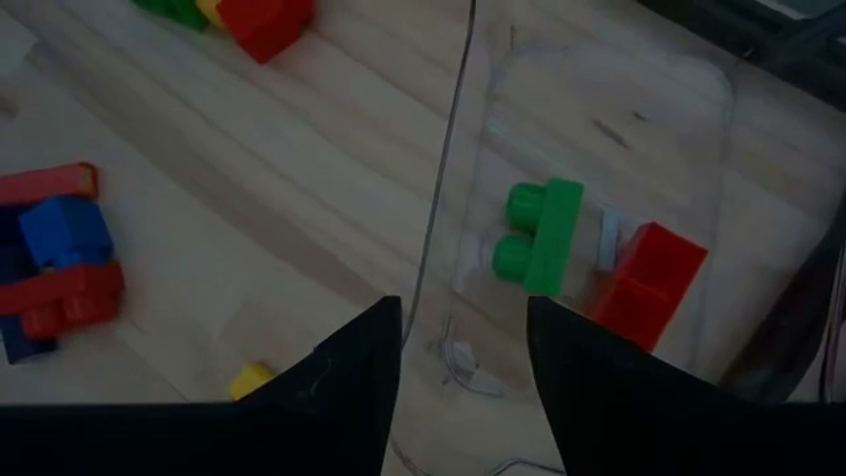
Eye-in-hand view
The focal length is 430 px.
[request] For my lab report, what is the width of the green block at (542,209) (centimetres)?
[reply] 3.7 cm
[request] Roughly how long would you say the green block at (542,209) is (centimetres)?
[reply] 6.1 cm
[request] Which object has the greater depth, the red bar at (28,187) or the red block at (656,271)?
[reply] The red bar
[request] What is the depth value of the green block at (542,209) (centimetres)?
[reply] 24.1 cm
